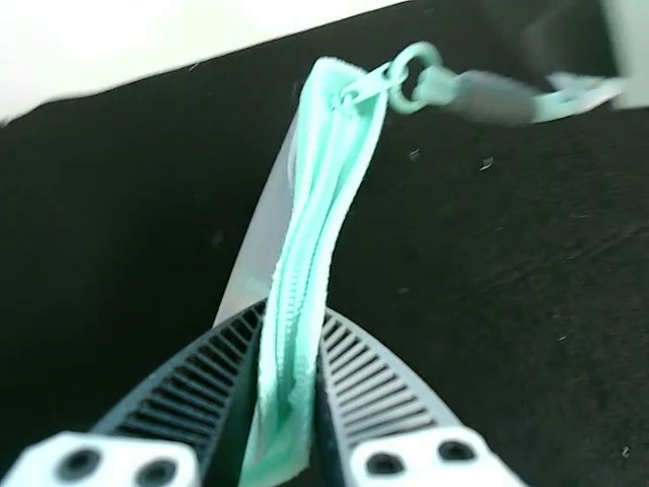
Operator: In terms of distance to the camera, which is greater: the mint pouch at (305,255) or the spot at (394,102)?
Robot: spot at (394,102)
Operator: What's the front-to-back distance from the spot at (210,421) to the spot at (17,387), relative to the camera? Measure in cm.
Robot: 18.5
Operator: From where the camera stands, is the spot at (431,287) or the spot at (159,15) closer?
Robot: spot at (431,287)
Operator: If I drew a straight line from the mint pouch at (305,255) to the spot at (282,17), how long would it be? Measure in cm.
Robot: 26.3
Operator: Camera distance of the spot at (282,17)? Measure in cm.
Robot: 32.6
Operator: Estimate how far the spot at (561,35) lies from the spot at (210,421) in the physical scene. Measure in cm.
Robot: 32.3
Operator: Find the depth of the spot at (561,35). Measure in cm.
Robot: 29.9
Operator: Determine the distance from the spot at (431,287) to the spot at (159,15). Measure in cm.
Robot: 27.6
